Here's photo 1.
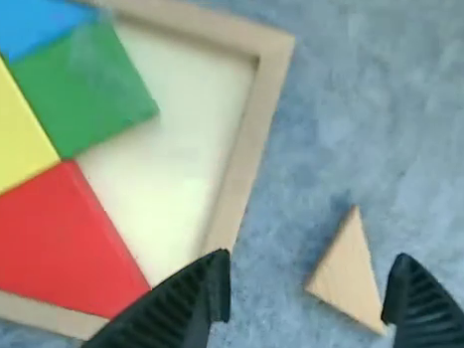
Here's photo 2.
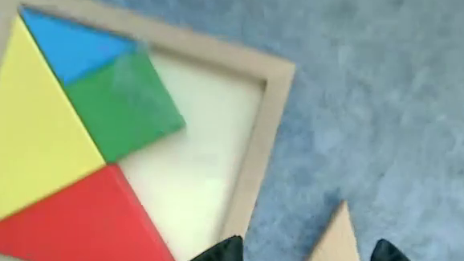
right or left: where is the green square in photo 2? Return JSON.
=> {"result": "left"}
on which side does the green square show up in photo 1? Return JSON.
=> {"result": "left"}
